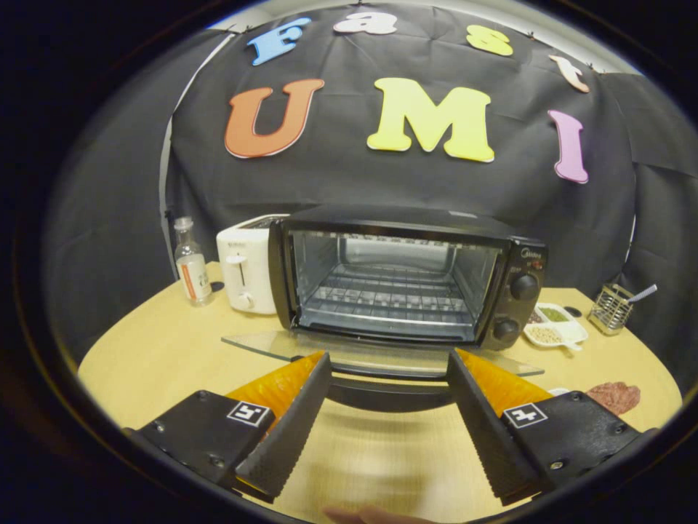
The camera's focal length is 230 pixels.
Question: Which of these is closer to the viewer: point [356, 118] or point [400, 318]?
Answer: point [400, 318]

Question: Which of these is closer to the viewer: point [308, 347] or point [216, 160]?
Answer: point [308, 347]

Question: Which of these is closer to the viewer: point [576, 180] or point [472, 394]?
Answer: point [472, 394]

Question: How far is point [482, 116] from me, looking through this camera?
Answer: approximately 465 mm

